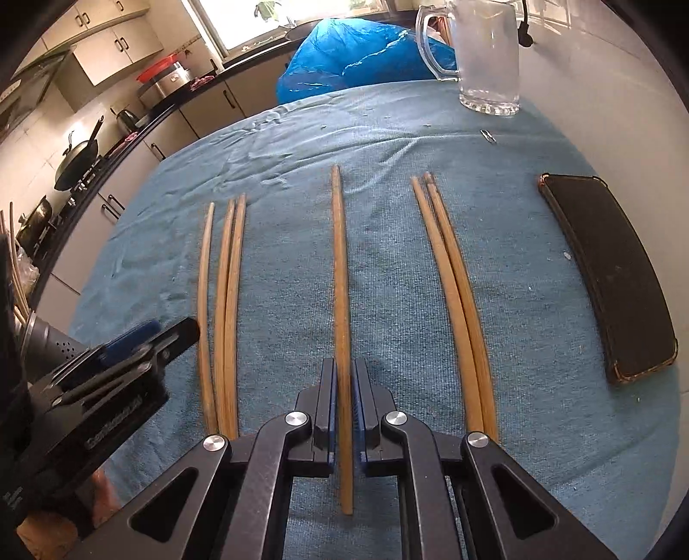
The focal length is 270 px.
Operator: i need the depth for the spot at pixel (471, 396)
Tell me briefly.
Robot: 4.1 inches or so.
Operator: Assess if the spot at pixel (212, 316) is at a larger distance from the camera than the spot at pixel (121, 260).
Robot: no
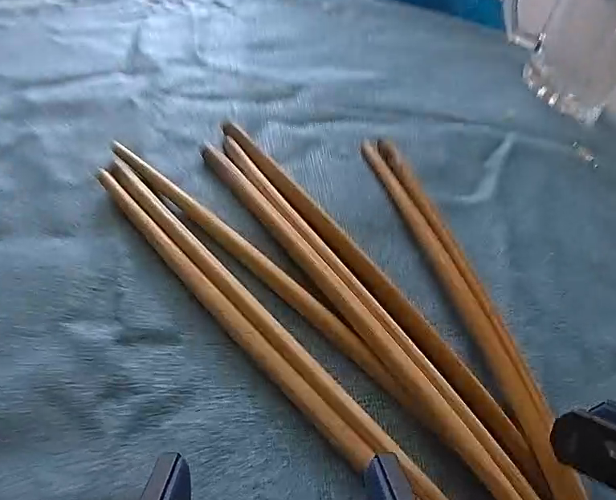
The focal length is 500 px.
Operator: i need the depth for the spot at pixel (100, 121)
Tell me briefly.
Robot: 8.8 inches or so.
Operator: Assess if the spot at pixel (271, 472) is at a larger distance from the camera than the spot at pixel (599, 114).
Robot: no
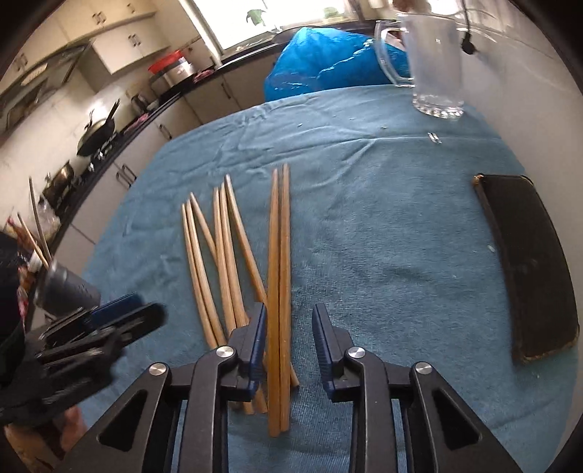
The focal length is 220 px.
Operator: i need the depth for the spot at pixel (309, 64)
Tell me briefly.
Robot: 18.4 inches or so.
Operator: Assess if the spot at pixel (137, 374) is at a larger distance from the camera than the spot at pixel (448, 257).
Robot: yes
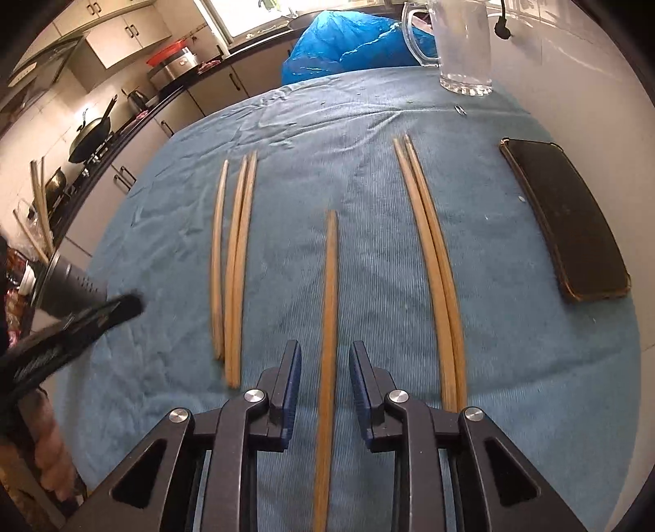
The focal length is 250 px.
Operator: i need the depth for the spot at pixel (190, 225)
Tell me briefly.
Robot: 9.1 inches or so.
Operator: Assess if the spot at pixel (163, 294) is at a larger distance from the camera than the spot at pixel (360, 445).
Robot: yes
